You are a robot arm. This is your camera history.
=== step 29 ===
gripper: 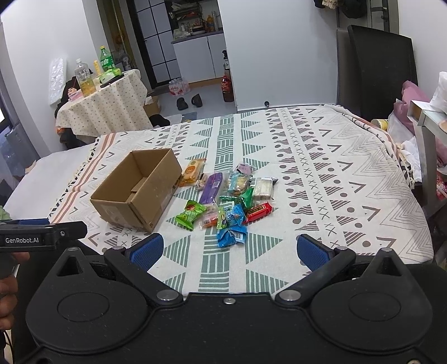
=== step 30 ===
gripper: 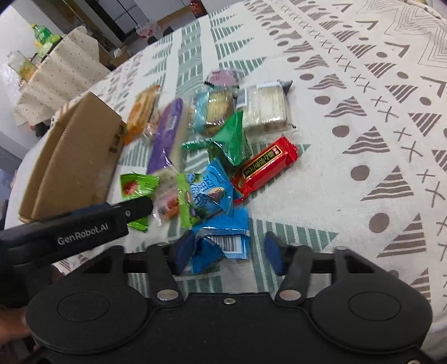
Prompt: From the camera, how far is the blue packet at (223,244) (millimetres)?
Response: 154 mm.

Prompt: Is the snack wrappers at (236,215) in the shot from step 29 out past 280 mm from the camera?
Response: Yes.

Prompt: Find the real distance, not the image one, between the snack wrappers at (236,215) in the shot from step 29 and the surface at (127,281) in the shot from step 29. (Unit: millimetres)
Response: 345 mm.

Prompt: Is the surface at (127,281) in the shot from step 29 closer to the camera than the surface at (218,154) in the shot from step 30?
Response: Yes.

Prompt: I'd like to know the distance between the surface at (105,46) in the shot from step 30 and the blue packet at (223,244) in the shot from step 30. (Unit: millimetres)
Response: 3489 mm.

